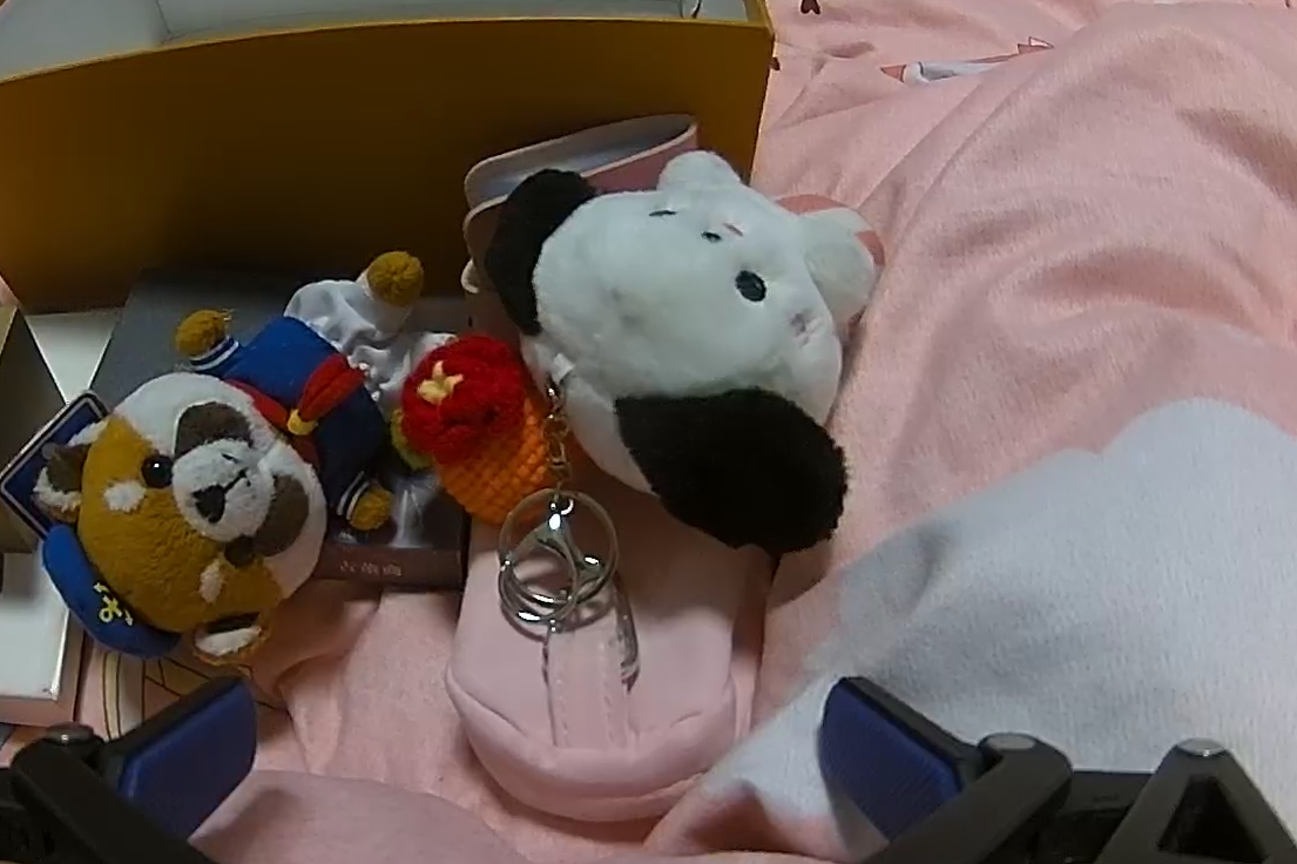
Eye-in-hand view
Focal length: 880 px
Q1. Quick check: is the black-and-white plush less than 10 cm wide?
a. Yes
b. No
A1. a. Yes

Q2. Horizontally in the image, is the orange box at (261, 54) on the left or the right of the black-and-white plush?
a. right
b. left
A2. b. left

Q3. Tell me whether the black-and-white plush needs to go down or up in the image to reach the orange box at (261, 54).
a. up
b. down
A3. a. up

